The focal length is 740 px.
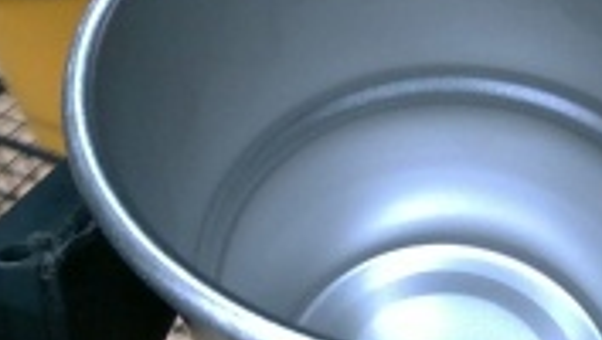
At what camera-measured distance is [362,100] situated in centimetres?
10.5

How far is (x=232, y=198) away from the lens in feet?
0.321

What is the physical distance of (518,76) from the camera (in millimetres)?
102

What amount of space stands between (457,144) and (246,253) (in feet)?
0.117

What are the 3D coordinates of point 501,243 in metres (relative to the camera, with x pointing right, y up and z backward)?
(0.033, -0.012, -0.117)

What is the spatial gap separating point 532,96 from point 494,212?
0.070 ft

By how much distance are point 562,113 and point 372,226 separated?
34mm

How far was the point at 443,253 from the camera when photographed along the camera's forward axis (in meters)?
0.119

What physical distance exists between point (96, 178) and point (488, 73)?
0.208ft

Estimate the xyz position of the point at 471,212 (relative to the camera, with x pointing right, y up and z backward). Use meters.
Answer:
(0.027, -0.007, -0.116)

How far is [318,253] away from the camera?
4.47 inches

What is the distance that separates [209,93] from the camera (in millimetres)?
89

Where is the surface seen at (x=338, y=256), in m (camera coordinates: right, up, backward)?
(0.006, -0.013, -0.116)

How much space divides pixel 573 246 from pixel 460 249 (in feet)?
0.060

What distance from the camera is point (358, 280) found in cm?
11.7

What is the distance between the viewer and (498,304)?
0.113m

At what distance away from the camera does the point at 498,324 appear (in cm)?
11.1
